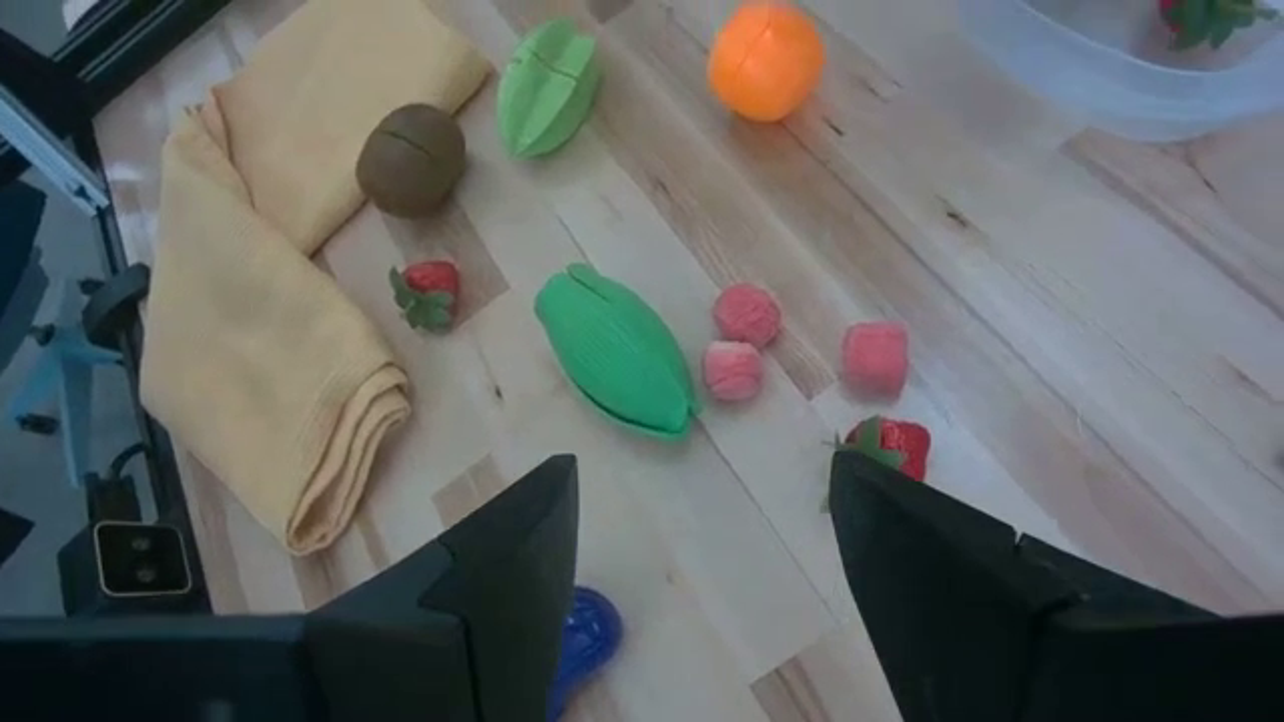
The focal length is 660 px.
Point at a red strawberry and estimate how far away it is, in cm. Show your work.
Pixel: (903, 448)
Endpoints: (858, 425), (926, 456)
Span in pixels = sqrt((926 - 858)^2 + (456 - 425)^2) = 75 px
Physical span ≈ 2.8 cm
Distance = focal length * physical span / span in pixels = 660 * 2.8 / 75 = 24.6 cm
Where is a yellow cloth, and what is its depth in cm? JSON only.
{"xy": [273, 380], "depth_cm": 36.2}
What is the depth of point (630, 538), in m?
0.290
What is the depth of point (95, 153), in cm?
52.6
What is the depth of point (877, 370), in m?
0.258
